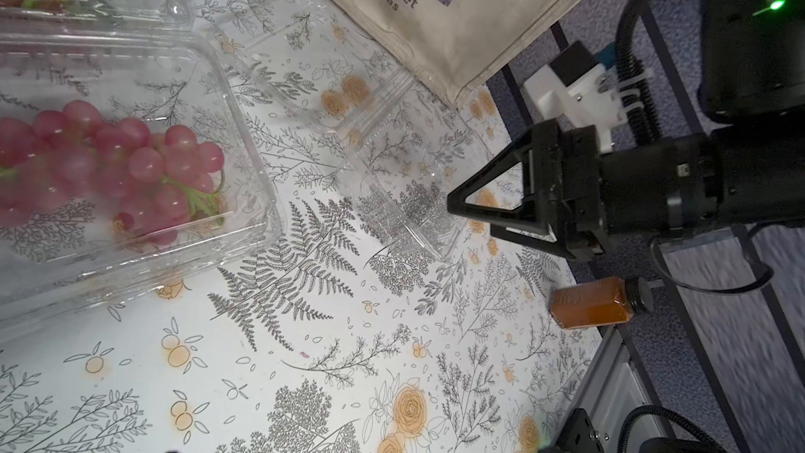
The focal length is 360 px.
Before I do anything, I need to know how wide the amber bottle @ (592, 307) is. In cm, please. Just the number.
5.5
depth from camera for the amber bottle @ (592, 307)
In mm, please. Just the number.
453
